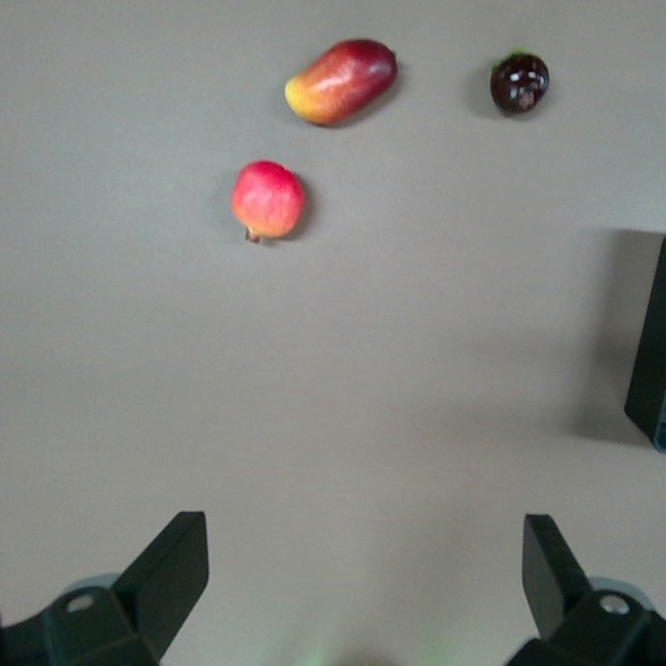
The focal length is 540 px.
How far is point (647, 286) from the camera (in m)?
0.628
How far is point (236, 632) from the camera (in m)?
0.706
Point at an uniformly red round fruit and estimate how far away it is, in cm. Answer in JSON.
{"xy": [265, 194], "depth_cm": 55.2}
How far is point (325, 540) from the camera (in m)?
0.684
